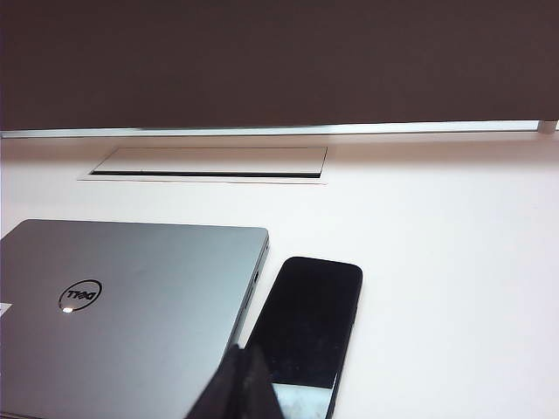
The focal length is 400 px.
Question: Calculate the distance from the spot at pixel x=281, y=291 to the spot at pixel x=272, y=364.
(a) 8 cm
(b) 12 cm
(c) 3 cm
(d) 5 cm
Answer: (a) 8 cm

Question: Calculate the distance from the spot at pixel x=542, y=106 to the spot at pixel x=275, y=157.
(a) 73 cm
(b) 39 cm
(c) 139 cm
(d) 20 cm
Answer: (b) 39 cm

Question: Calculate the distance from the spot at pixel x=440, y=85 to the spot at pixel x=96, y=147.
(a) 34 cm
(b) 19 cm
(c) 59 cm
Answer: (c) 59 cm

